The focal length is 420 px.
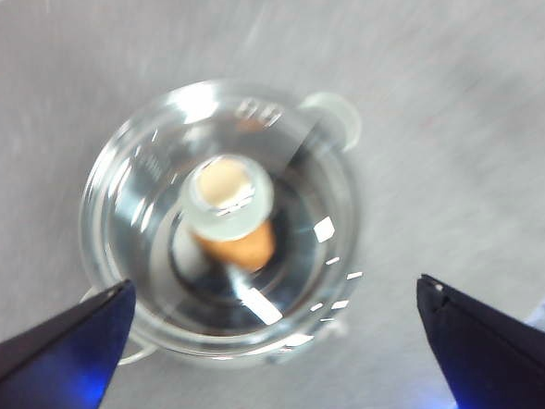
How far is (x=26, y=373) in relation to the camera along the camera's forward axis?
0.064m

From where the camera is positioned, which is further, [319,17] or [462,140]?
[319,17]

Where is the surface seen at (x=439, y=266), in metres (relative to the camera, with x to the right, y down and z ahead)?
(0.193, 0.072, 0.483)

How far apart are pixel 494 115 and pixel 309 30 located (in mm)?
272

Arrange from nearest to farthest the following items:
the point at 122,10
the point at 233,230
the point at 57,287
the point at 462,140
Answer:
the point at 233,230 → the point at 57,287 → the point at 462,140 → the point at 122,10

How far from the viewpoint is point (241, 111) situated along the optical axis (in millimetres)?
388

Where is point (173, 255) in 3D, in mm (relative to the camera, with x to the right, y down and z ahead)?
(-105, 55, 449)

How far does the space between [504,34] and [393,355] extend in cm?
63.8

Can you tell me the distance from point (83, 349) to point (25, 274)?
45.7 cm

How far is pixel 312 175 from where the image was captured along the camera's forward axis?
0.411 meters

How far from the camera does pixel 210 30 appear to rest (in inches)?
22.82

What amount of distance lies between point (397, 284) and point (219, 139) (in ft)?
0.840

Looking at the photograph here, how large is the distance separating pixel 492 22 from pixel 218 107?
452 mm

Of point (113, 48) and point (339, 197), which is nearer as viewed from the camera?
point (339, 197)

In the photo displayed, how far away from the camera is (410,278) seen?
1.571 feet

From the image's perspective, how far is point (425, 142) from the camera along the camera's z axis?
1.755 feet

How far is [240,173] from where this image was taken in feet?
0.993

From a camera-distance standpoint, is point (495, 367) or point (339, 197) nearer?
point (495, 367)

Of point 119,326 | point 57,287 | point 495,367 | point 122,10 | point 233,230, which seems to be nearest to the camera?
point 495,367

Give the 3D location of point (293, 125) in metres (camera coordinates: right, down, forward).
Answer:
(0.019, -0.071, 0.379)

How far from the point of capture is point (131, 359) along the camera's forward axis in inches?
3.31

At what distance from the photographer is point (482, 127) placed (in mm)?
544
